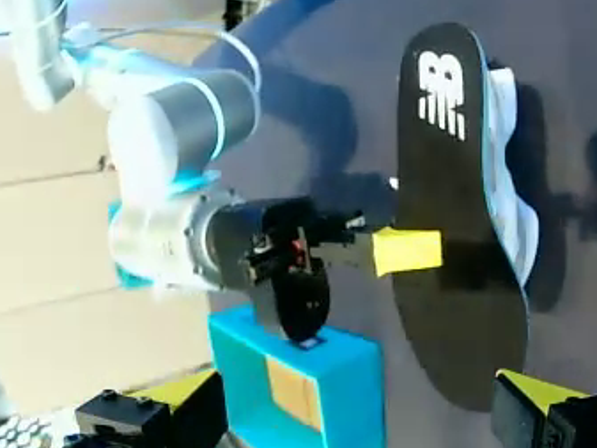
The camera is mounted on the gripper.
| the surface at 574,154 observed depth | 0.310 m. |
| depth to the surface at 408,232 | 0.217 m. |
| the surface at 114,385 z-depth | 2.255 m. |
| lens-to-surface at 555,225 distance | 0.338 m. |
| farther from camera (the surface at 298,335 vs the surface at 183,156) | The surface at 183,156. |
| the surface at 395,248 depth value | 0.214 m. |
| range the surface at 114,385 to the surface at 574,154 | 2.801 m. |
